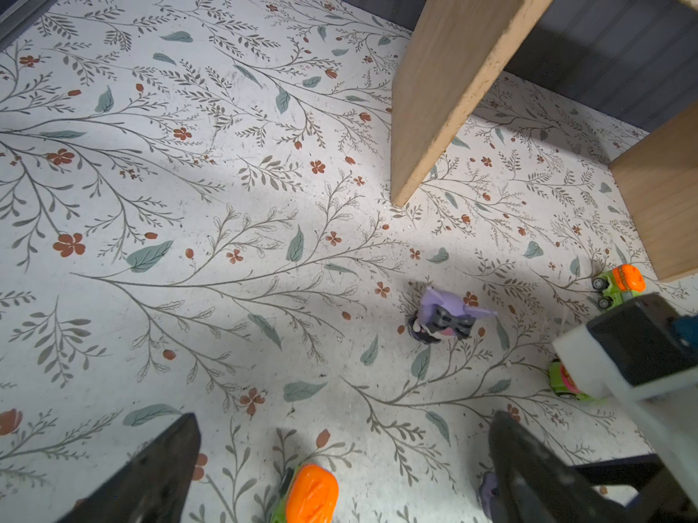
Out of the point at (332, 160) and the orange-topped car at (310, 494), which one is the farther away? Comparing the orange-topped car at (310, 494) and the point at (332, 160), the more distant object is the point at (332, 160).
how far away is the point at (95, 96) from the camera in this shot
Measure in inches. Looking through the camera, the point at (95, 96) is about 10.2 in away.
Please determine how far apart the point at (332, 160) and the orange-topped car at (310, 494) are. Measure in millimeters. The actual distance between the point at (332, 160) and the orange-topped car at (310, 494) is close to 266 mm.
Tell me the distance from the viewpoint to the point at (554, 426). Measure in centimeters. The point at (554, 426) appears at a camera distance of 25.9 cm.
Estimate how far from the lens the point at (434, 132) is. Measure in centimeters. The point at (434, 132) appears at a camera distance of 24.1 cm.
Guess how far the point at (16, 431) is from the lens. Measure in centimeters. In this image, the depth of the point at (16, 431) is roughly 15.8 cm.
